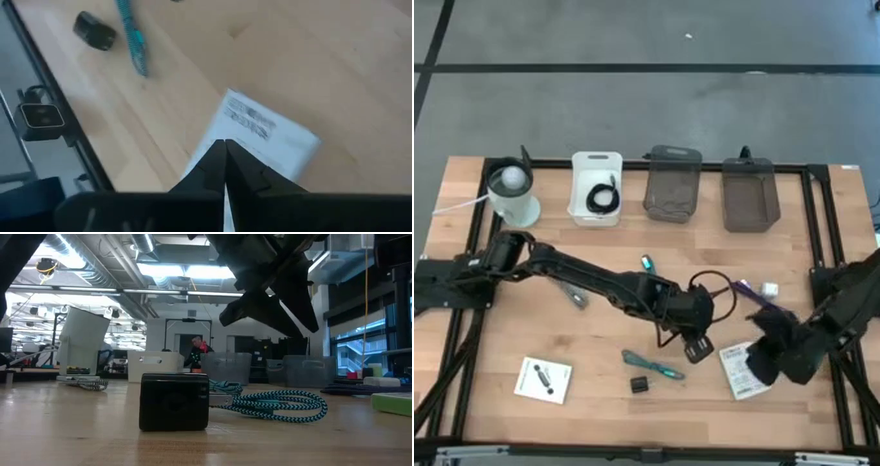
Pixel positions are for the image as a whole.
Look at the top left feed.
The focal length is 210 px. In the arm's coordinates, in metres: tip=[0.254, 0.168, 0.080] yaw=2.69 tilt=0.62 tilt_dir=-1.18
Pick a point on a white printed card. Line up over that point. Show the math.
White printed card: at (270, 134)
Spot straight below the gripper: (263, 139)
Error right in the image: about 0.007 m
Error up in the image: about 0.004 m
Image right, in the arm's axes = (cos(yaw), sin(yaw)) = (cos(2.69), sin(2.69)) = (-0.900, 0.436)
Image up, in the arm's axes = (-sin(yaw), cos(yaw)) = (-0.436, -0.900)
Move = error right * image right + error up * image up = 0.007 * (-0.900, 0.436) + 0.004 * (-0.436, -0.900) = (-0.008, -0.001) m
New position = tip + move = (0.254, 0.168) + (-0.008, -0.001) = (0.246, 0.167) m
Length of the move = sqrt((-0.008)^2 + (-0.001)^2) = 0.008 m
Already lined up (within 0.02 m)? 0.008 < 0.02, so yes
